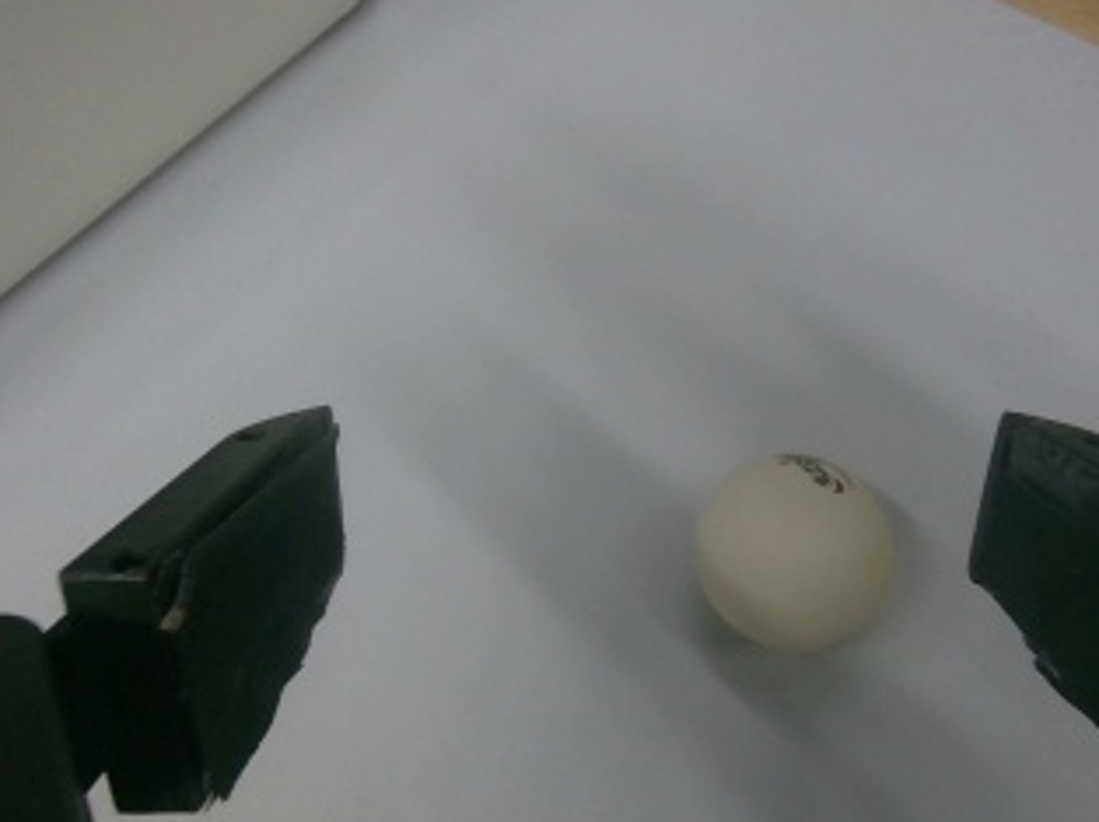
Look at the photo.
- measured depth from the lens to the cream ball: 14.3 centimetres
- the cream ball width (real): 3.9 centimetres
